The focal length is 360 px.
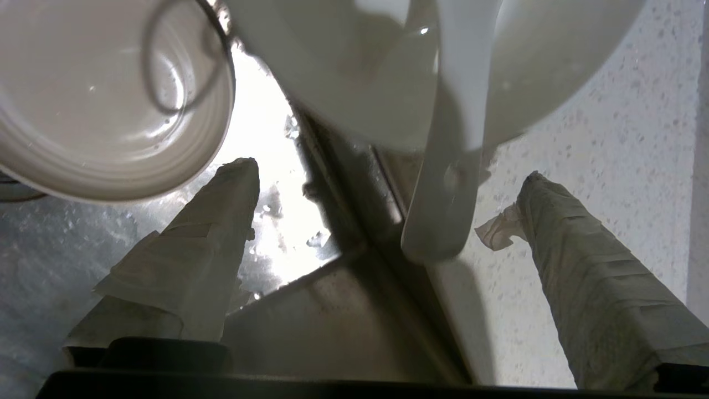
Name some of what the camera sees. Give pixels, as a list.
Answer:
- bowl (532, 66)
- spoon (443, 183)

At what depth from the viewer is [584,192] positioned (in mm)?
186

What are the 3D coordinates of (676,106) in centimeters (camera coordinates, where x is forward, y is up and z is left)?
(17.9, 4.7, -16.1)

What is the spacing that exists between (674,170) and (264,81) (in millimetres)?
306

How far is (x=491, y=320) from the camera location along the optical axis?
0.21 metres

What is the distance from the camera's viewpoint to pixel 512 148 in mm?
165

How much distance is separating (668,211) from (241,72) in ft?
1.08

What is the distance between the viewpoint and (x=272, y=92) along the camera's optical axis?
0.33 metres

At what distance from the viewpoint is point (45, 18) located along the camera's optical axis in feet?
0.88

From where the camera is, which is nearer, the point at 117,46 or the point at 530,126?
the point at 530,126

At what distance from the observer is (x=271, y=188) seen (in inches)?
14.45

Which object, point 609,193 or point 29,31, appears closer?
point 609,193

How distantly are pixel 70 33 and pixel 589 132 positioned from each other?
0.36 m

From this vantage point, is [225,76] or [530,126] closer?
[530,126]

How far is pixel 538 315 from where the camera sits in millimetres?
217

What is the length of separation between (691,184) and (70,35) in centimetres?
43.5

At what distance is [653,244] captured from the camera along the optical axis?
0.21 meters

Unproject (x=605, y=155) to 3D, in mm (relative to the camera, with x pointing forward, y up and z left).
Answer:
(180, 22, -126)
